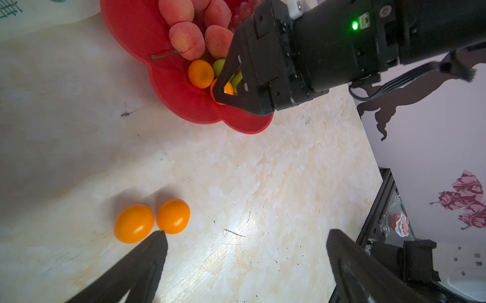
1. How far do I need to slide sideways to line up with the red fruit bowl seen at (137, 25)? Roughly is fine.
I need to move sideways to line up with the red fruit bowl, and the move is 4 inches to the left.
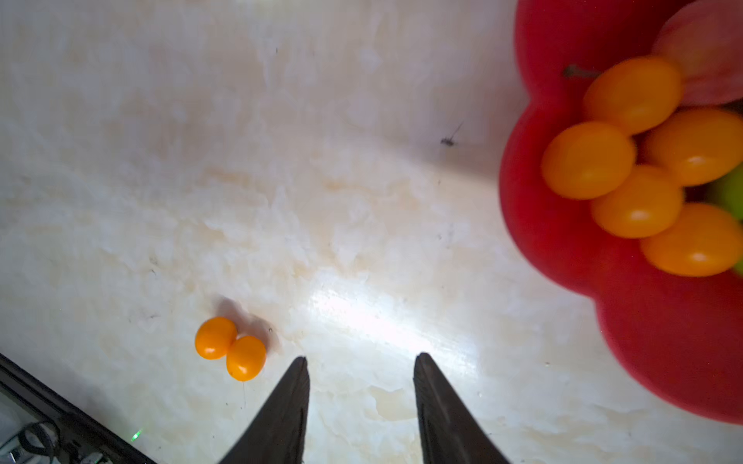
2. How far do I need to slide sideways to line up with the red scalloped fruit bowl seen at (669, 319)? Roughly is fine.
I need to move sideways to line up with the red scalloped fruit bowl, and the move is 6 inches to the right.
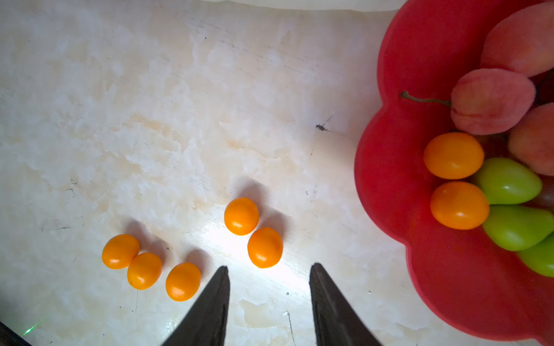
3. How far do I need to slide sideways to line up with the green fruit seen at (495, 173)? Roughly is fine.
I need to move sideways to line up with the green fruit seen at (495, 173), and the move is 6 inches to the right.
